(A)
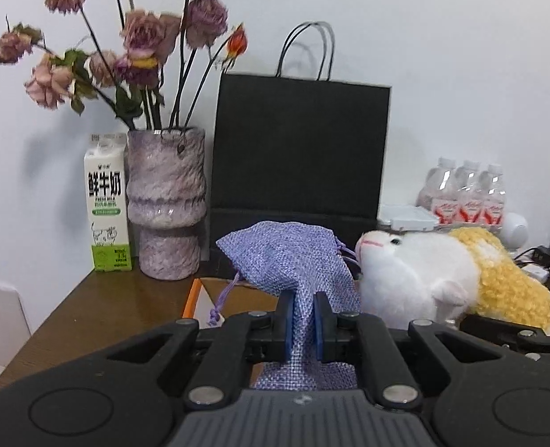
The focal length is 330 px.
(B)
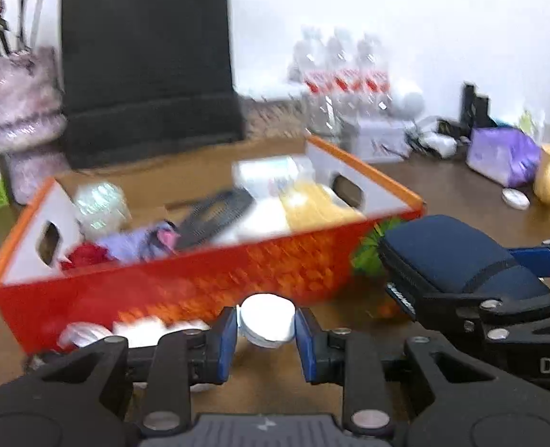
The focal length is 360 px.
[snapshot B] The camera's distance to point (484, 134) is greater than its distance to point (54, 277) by 327 mm.
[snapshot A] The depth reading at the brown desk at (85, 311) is 418 mm.
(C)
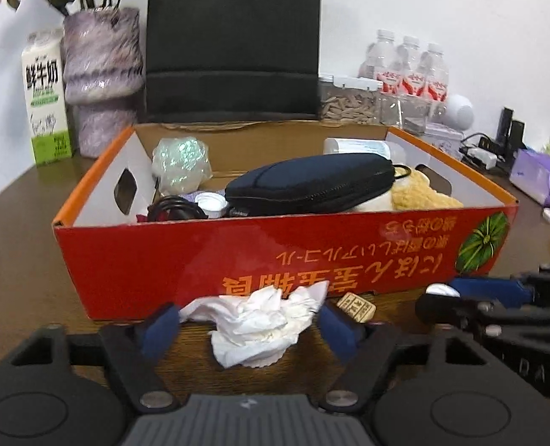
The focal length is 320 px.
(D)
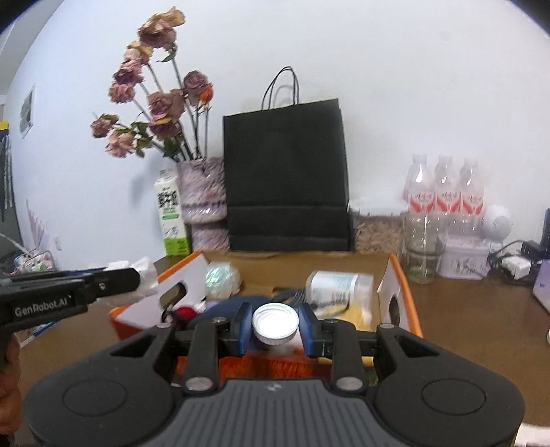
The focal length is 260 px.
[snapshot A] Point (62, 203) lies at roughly 608 mm from the camera.
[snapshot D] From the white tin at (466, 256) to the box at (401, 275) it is 223 mm.
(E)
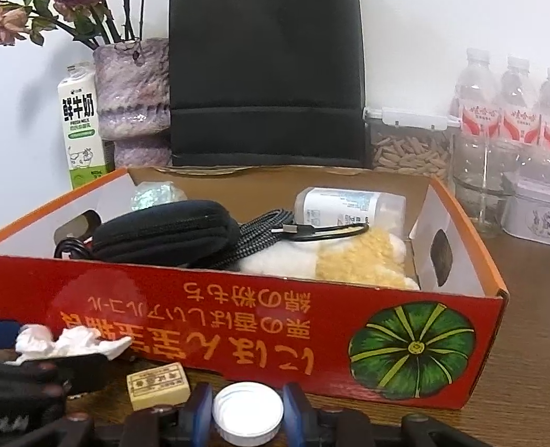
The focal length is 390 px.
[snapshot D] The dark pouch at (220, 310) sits 226 mm from the camera.
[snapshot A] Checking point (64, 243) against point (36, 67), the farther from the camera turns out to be point (64, 243).
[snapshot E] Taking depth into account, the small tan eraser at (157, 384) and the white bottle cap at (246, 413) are 87 mm apart.
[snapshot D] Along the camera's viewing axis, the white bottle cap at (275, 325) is 126 mm out.
